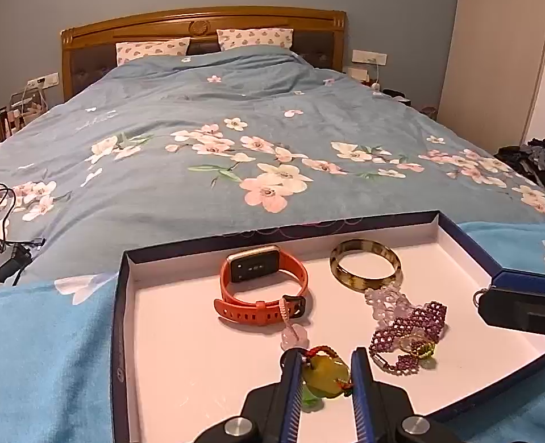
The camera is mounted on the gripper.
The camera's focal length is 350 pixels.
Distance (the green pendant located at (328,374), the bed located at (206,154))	53.9 cm
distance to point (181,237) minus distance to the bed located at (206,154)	-15.8 cm
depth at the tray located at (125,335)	20.8 cm
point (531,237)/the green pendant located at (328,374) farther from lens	point (531,237)
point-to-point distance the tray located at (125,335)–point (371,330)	17.1 cm
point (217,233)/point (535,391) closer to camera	point (535,391)
